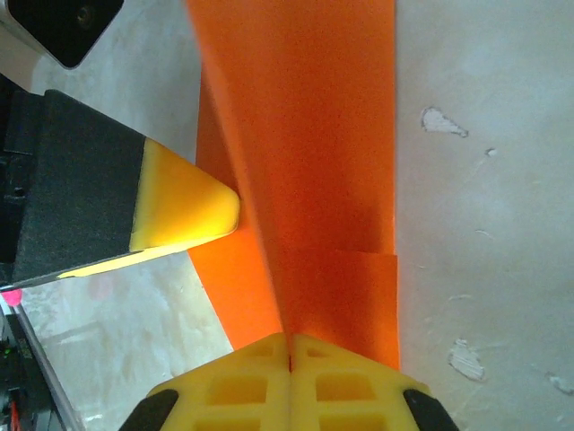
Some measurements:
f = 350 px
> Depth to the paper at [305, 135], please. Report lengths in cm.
11 centimeters
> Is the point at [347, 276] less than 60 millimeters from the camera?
No
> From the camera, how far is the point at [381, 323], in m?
0.09 meters
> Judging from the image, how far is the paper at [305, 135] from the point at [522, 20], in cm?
6 centimeters
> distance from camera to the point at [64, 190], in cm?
10 centimeters
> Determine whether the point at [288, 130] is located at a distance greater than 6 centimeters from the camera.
Yes
